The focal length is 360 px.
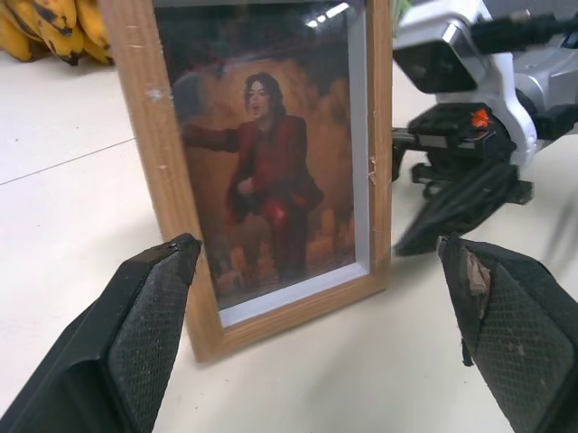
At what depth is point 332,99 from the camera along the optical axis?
16.5 centimetres

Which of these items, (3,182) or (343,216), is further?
(3,182)

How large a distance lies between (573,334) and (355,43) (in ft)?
0.458

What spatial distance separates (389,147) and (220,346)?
130mm

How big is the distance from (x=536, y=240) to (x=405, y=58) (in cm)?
16.7

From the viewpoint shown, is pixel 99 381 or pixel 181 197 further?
pixel 181 197

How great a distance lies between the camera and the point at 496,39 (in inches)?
6.43

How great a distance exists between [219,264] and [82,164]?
22.9cm

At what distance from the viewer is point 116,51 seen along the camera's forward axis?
0.382 ft

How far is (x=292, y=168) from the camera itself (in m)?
0.168

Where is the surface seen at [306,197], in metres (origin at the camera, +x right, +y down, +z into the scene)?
(0.009, -0.010, 0.178)

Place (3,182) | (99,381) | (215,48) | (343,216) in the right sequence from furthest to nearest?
(3,182)
(343,216)
(215,48)
(99,381)

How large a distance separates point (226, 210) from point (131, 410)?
0.341 feet

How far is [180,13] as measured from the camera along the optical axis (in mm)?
124

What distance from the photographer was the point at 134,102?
0.405 ft

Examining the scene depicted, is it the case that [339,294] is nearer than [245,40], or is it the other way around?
[245,40]

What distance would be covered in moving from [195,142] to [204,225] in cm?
3.7

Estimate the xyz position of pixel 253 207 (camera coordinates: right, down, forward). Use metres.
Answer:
(-0.017, -0.005, 0.166)

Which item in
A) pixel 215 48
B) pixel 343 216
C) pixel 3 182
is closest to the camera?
pixel 215 48

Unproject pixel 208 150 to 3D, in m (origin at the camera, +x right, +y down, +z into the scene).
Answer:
(-0.033, -0.028, 0.147)

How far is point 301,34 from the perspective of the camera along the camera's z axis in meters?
0.147

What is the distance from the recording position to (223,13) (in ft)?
0.427

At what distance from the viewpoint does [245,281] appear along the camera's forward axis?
179mm
